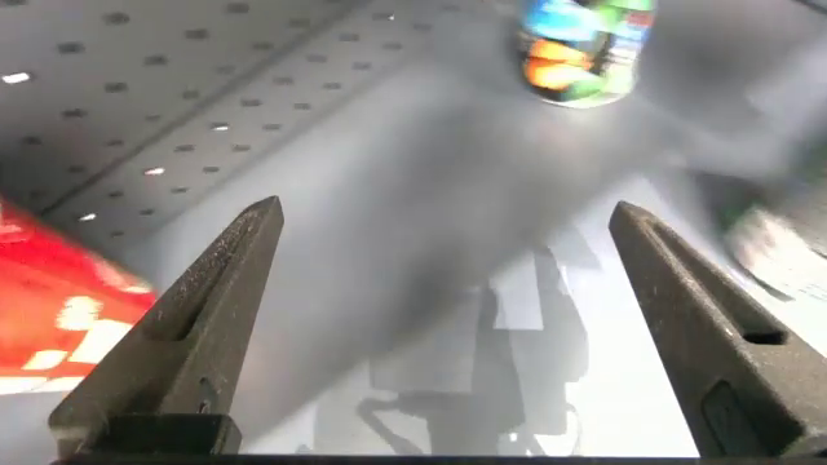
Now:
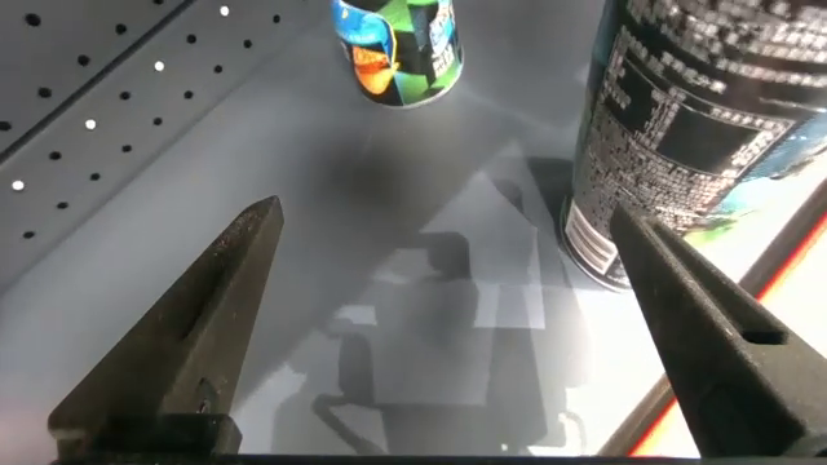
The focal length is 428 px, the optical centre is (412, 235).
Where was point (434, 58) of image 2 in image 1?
[615, 63]
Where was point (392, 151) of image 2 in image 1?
[551, 143]
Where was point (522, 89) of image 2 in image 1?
[691, 103]
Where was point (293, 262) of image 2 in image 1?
[445, 231]
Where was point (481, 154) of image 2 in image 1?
[643, 158]
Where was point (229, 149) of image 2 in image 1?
[389, 119]
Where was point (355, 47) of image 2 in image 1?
[541, 39]
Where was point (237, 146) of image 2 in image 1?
[396, 118]
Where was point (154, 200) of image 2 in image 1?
[314, 156]
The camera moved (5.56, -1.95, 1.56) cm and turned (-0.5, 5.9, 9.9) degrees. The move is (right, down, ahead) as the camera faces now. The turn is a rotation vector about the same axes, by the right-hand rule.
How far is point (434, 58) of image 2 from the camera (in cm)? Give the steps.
Same point in image 1: (615, 63)
Lens distortion: small
Without the rotation = (615, 63) rotated by (0.5, -5.9, -9.9) degrees = (533, 38)
Parallax in x = 533 - 434 = 99 px
Pixels from centre = 533 - 412 = 121 px
Depth = (focal length · move right - pixels from centre · move ahead) / parallax = (428 · 5.56 - 121 · 1.56) / 99 = (2379.68 - 188.76) / 99 = 2190.92 / 99 = 22.1 cm
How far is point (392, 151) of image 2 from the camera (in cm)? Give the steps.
Same point in image 1: (551, 143)
Lens distortion: small
Without the rotation = (551, 143) rotated by (0.5, -5.9, -9.9) degrees = (487, 123)
Parallax in x = 487 - 392 = 95 px
Pixels from centre = 487 - 412 = 75 px
Depth = (focal length · move right - pixels from centre · move ahead) / parallax = (428 · 5.56 - 75 · 1.56) / 95 = (2379.68 - 117) / 95 = 2262.68 / 95 = 23.8 cm
